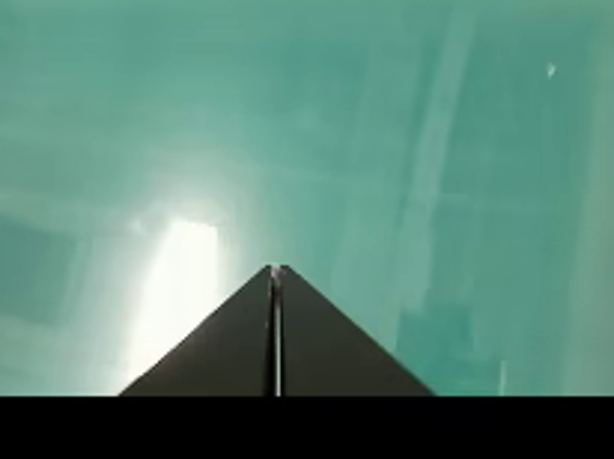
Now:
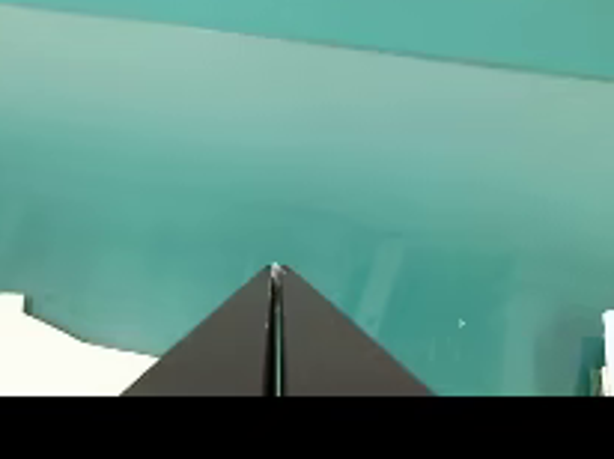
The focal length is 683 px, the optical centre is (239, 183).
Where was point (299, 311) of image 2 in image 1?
on the gripper
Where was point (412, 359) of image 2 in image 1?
[472, 135]
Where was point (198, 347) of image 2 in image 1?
on the gripper
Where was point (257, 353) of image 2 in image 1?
on the gripper
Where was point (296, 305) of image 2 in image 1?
on the gripper
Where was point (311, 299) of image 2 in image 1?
on the gripper
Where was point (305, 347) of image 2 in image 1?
on the gripper
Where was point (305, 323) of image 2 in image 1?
on the gripper
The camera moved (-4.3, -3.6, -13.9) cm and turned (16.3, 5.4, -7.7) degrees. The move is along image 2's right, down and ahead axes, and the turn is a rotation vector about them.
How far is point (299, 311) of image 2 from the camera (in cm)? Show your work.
Match in image 1: it moves with the camera, so can't triangulate
Depth by eye ≈ 14.0 cm
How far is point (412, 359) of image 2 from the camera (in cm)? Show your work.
Match in image 1: (472, 135)
Lens distortion: small
Corrected for the turn = (472, 135) rotated by (-16.3, -5.4, 7.7) degrees = (398, 358)
Shift in x = 398 - 412 = -14 px
Pixels from centre = 398 - 239 = 159 px
Depth = (focal length * move right - pixels from centre * move ahead) / shift = (683 * (-4.3) - 159 * (-13.9)) / (-14) = (-2936.9 - (-2210.1)) / (-14) = -726.8 / (-14) = 51.9 cm
